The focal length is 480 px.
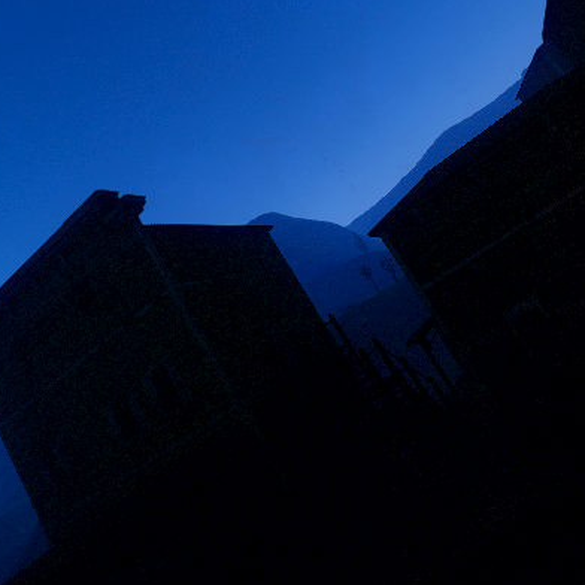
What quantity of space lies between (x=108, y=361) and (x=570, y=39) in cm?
2016

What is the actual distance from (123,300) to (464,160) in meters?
11.1

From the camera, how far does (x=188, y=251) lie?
637 inches

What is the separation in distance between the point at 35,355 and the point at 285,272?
10.0 m

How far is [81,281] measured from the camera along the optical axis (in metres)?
16.2

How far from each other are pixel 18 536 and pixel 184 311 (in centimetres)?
5232

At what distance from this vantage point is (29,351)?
1763 cm

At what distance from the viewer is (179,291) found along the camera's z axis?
14615 mm

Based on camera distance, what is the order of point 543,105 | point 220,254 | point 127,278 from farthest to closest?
1. point 220,254
2. point 127,278
3. point 543,105

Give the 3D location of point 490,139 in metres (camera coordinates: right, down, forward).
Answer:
(5.33, -4.17, 12.42)

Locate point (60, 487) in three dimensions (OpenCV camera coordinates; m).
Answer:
(-8.13, 6.74, 17.67)

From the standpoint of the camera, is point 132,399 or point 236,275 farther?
point 236,275

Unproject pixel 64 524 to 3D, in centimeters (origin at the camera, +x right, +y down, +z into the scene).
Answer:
(-797, 804, 1776)

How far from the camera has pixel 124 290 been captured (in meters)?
15.4

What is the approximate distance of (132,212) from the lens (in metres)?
14.8

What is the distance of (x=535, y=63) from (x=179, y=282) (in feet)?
91.7

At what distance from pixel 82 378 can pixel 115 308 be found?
2.90m

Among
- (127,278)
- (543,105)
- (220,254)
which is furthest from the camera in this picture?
(220,254)

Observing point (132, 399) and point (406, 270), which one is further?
point (132, 399)

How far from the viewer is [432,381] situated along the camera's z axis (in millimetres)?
16051

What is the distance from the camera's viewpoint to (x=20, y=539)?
52280mm

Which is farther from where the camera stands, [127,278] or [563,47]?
[563,47]

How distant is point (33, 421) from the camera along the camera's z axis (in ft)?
58.8
